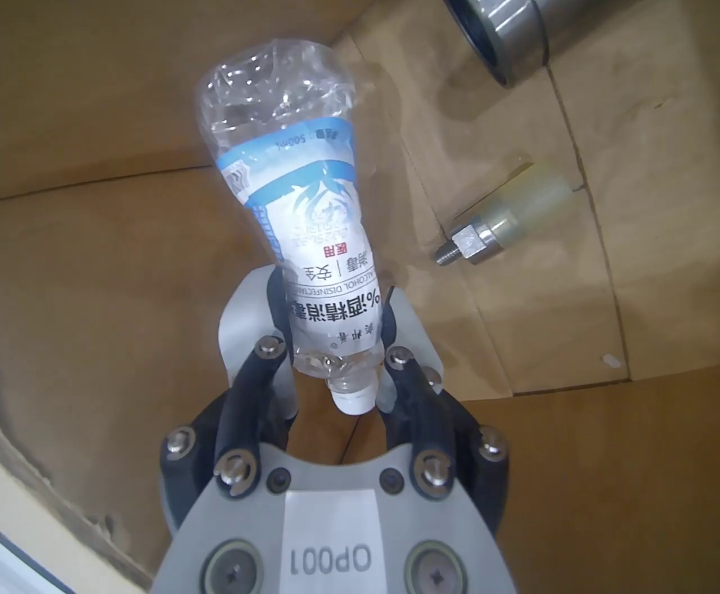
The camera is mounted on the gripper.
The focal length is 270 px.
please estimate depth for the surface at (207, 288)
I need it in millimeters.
153 mm

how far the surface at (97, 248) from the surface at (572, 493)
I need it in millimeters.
240 mm

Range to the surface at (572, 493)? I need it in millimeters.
112 mm

